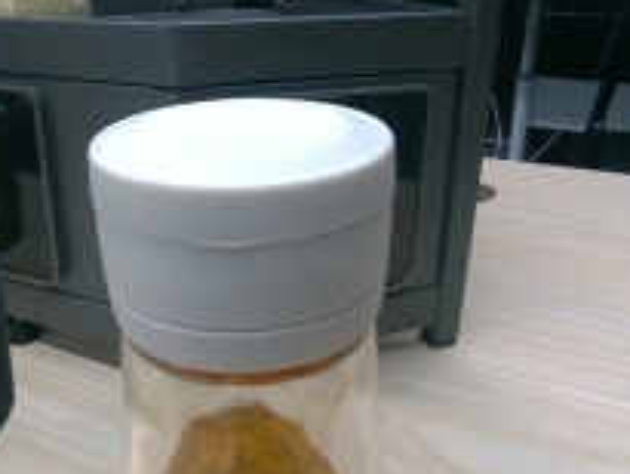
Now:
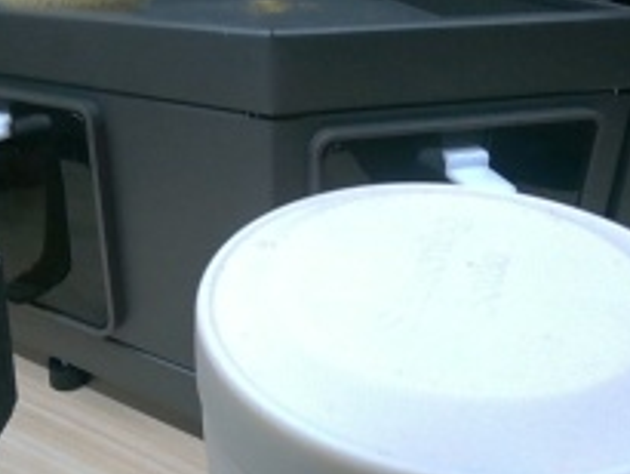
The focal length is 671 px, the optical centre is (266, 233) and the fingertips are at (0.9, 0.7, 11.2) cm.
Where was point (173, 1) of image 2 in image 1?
[109, 16]
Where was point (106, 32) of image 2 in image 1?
[46, 30]
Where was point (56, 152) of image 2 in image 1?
[9, 134]
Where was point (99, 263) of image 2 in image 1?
[45, 221]
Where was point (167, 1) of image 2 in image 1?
[104, 16]
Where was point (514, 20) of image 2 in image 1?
[359, 16]
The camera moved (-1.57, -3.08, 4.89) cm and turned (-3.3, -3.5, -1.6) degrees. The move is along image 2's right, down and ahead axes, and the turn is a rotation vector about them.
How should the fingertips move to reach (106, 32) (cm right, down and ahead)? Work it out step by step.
Match in image 1: (46, 30)
Lens distortion: small
Corrected for the turn = (46, 30) rotated by (3.3, 3.5, 1.6) degrees = (93, -14)
Shift in y = -14 − 32 = -46 px
Pixels from centre = -14 − 233 = -247 px
Depth = (focal length × move down − pixels from centre × move ahead) ÷ shift = (671 × (-3.08) − (-247) × 4.89) ÷ (-46) = (-2066.68 − (-1207.83)) ÷ (-46) = -858.85 ÷ (-46) = 18.7 cm
Right of the camera = (x − centre x) × depth ÷ focal length = (106 − 266) × 18.7 ÷ 671 = -4.5 cm
Down from the camera = (y − centre y) × depth ÷ focal length = (32 − 233) × 18.7 ÷ 671 = -5.6 cm
Offset = (right, down, depth) − fingertips = (-4.5, -5.6, 18.7) − (0.9, 0.7, 11.2) = (-5.4, -6.3, 7.5) cm
Between the fingers? no
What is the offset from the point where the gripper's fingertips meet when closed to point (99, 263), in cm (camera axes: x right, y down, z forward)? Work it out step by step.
Match in image 1: (45, 221)
Lens distortion: small
Corrected for the turn = (45, 221) rotated by (3.3, 3.5, 1.6) degrees = (90, 177)
Shift in y = 177 − 263 = -86 px
Pixels from centre = 177 − 233 = -56 px
Depth = (focal length × move down − pixels from centre × move ahead) ÷ shift = (671 × (-3.08) − (-56) × 4.89) ÷ (-86) = (-2066.68 − (-273.84)) ÷ (-86) = -1792.84 ÷ (-86) = 20.8 cm
Right of the camera = (x − centre x) × depth ÷ focal length = (99 − 266) × 20.8 ÷ 671 = -5.2 cm
Down from the camera = (y − centre y) × depth ÷ focal length = (263 − 233) × 20.8 ÷ 671 = 0.9 cm
Offset = (right, down, depth) − fingertips = (-5.2, 0.9, 20.8) − (0.9, 0.7, 11.2) = (-6.1, 0.2, 9.6) cm
Between the fingers? no
